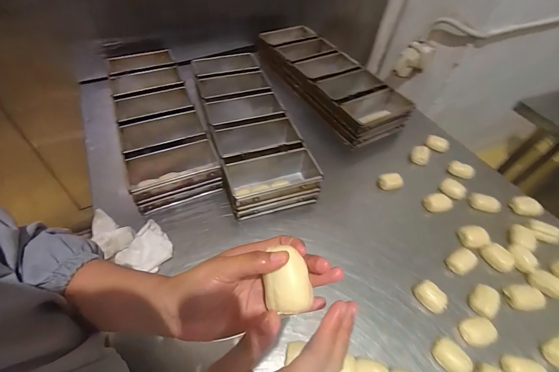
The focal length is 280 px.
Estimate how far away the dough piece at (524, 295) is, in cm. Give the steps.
Edge pixels: (506, 297), (545, 296)
True size ≈ 7.7 cm
Size in pixels = sqrt((545 - 506)^2 + (297 - 296)^2) = 39 px
Distance = focal length * true size / size in pixels = 280 * 7.7 / 39 = 55.3 cm
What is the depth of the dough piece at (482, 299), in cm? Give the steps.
Edge pixels: (469, 294), (499, 309)
True size ≈ 6.5 cm
Size in pixels = sqrt((499 - 469)^2 + (309 - 294)^2) = 34 px
Distance = focal length * true size / size in pixels = 280 * 6.5 / 34 = 53.5 cm
